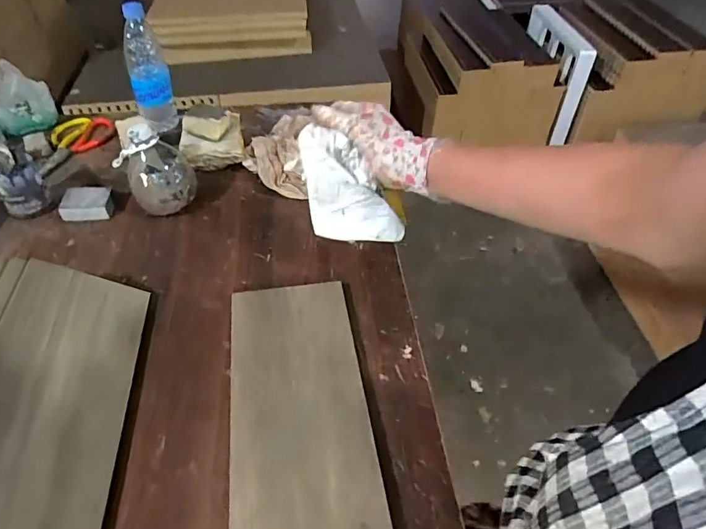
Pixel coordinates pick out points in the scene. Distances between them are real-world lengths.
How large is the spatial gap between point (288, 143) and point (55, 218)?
361mm

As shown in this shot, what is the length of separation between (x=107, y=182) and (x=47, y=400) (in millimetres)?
464

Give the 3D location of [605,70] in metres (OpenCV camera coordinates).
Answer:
(0.803, -0.621, 1.606)

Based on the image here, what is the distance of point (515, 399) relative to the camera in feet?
4.554

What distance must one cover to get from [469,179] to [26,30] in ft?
5.805

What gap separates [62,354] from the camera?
0.476 meters

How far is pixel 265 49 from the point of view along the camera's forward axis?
62.05 inches

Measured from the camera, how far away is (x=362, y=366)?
1.758 feet

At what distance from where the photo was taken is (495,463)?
50.59 inches

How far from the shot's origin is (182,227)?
0.683m

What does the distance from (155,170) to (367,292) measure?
336 mm

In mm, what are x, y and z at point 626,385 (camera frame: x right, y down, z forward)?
(774, 343, 1448)

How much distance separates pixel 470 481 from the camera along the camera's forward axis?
1.250 metres

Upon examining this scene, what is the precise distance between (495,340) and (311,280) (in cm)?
104.9

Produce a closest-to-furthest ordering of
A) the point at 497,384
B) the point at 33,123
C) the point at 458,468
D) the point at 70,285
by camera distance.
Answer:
the point at 70,285
the point at 33,123
the point at 458,468
the point at 497,384

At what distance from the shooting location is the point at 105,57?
145.4 cm

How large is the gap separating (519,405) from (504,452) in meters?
0.140

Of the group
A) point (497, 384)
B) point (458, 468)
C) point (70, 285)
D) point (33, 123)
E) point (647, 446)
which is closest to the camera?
point (647, 446)

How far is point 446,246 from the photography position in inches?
68.96

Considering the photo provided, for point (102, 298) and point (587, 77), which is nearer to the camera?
point (102, 298)

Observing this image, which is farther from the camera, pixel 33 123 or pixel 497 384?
pixel 497 384

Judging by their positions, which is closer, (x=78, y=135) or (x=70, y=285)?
(x=70, y=285)

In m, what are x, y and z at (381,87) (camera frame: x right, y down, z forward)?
(0.089, -0.571, 1.583)
